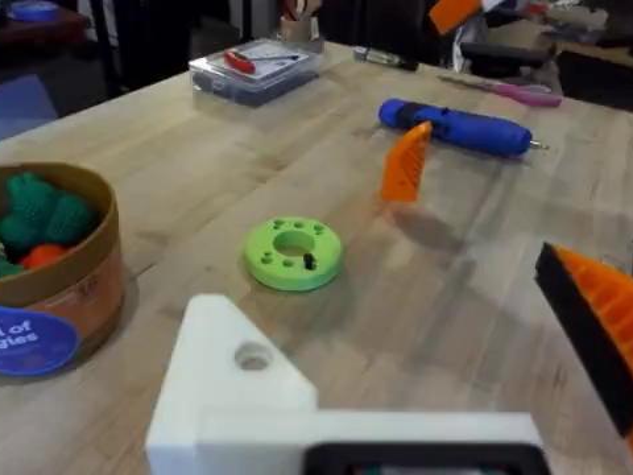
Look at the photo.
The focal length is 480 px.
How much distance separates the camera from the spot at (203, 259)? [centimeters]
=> 43.8 cm
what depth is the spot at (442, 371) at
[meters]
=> 0.357 m
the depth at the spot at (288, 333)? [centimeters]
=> 37.5 cm
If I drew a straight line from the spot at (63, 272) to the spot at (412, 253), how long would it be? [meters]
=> 0.303 m
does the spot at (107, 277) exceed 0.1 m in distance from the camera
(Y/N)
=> Y
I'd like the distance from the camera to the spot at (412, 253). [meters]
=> 0.466 m
